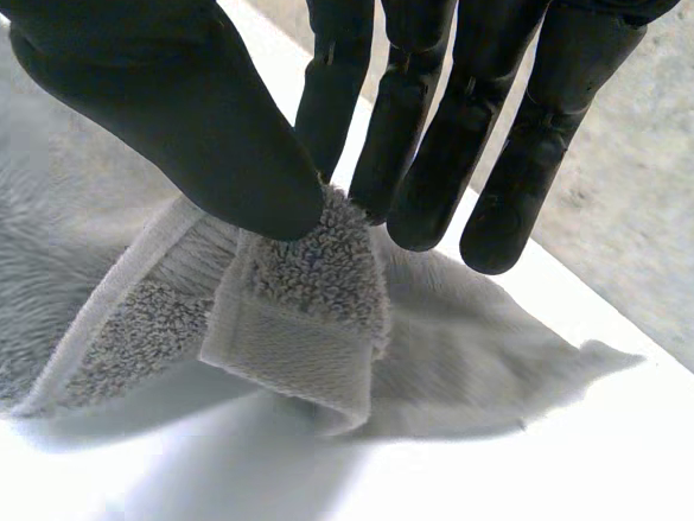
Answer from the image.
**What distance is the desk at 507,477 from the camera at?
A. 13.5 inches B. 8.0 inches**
A

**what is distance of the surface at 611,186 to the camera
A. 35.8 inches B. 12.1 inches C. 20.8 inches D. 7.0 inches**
C

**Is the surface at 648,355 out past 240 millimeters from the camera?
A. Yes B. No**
A

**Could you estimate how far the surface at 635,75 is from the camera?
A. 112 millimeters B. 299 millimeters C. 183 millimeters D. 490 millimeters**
D

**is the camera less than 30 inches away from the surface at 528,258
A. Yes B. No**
A

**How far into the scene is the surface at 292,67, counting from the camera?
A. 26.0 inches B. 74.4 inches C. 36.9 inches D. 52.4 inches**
A

